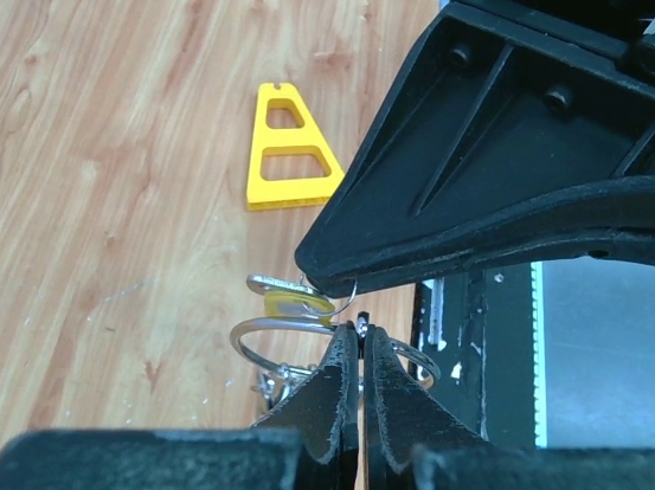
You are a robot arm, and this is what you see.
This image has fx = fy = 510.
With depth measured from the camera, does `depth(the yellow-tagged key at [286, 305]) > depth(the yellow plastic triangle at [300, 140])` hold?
no
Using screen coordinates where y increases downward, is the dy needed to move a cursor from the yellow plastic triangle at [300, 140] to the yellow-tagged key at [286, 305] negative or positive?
positive
